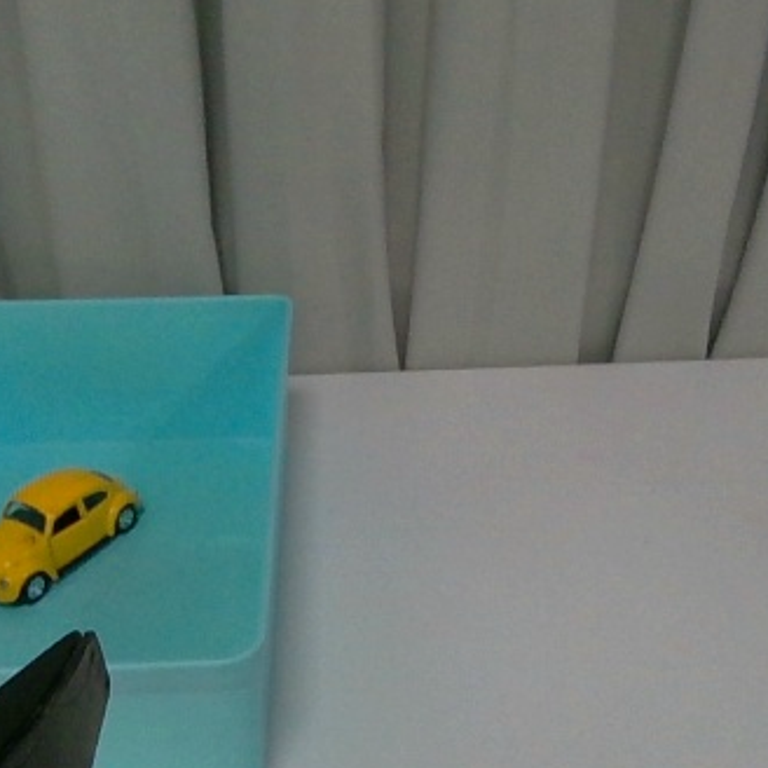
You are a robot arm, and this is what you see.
<question>How far off is the yellow beetle toy @ (48,532) from whoever took this picture? (in centimeters) Round it. Reply in plain English.</question>
<answer>Looks like 46 cm.</answer>
<question>If you want to line up with the yellow beetle toy @ (48,532), is it a left or a right move? Reply in plain English.</question>
<answer>Left.</answer>
